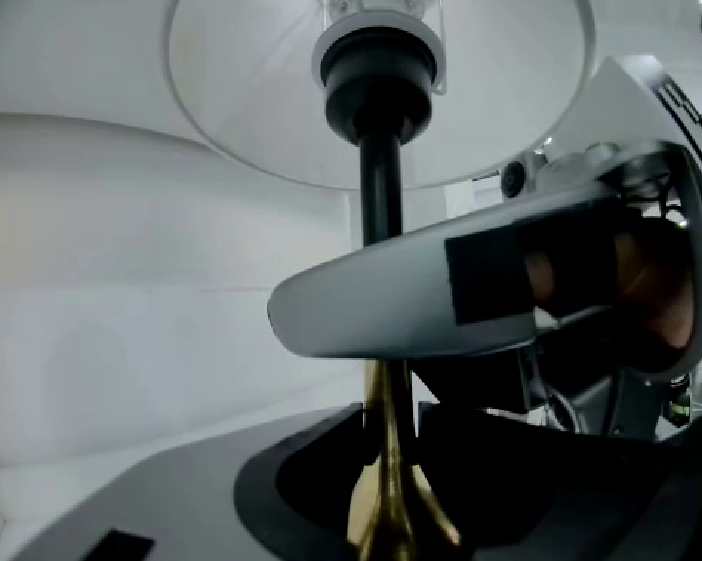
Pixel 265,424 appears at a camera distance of 34 centimetres.
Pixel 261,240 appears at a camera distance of 39 centimetres.
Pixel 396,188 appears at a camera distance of 9 centimetres.
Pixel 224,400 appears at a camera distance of 31 centimetres.
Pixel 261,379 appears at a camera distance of 36 centimetres.
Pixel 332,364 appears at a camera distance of 46 centimetres.
